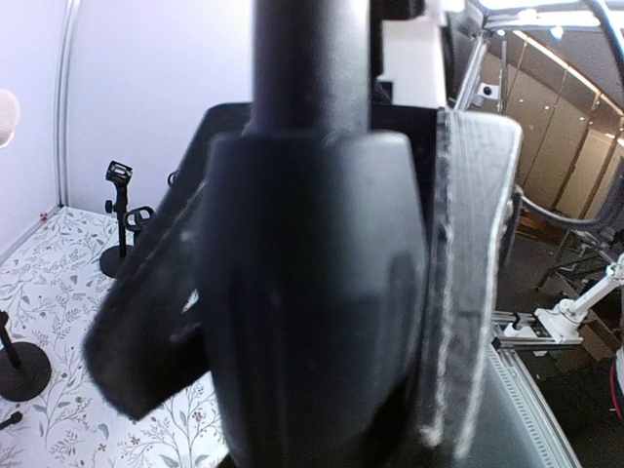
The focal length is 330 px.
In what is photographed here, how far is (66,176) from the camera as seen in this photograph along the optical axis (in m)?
0.793

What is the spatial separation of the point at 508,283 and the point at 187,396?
311.5cm

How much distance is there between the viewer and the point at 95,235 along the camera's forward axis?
71.6 cm

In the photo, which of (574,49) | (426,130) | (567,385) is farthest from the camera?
(574,49)

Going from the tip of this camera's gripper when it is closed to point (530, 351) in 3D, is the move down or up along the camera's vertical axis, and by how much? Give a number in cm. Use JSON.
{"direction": "down", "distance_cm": 29.7}

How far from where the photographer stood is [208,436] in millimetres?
74

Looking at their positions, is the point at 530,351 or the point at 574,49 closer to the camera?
the point at 530,351

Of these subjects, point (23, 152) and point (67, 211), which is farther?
point (67, 211)

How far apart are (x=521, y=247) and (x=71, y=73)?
14.895 feet

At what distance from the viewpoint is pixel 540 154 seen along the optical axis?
11.101ft

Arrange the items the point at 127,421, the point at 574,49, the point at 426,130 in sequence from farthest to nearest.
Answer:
the point at 574,49 → the point at 127,421 → the point at 426,130

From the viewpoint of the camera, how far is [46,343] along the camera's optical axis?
42.2 centimetres

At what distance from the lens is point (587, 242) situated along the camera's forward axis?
261.7cm

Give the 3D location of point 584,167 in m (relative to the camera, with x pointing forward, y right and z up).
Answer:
(3.298, 3.636, 0.825)

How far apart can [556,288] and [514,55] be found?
8.739 ft

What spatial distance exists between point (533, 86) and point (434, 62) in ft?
14.125

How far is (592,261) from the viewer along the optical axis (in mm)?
2548

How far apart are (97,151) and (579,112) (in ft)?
15.681

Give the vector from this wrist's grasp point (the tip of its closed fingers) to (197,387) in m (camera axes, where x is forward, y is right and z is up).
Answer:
(0.377, -0.178, -0.200)

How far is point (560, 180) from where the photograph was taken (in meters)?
3.467

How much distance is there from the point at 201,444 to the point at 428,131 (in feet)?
0.312

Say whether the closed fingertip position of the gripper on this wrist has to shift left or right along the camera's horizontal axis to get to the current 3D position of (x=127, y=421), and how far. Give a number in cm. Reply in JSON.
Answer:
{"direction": "left", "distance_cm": 26.2}

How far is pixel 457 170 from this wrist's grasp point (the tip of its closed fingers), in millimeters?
78

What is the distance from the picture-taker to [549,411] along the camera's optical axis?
55.9 cm

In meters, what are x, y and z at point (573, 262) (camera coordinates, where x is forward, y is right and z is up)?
(2.735, 2.794, -0.349)

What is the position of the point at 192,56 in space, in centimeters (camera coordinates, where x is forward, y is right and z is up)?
(68.2, -27.5, 41.1)

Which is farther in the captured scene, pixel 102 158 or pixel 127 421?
pixel 102 158
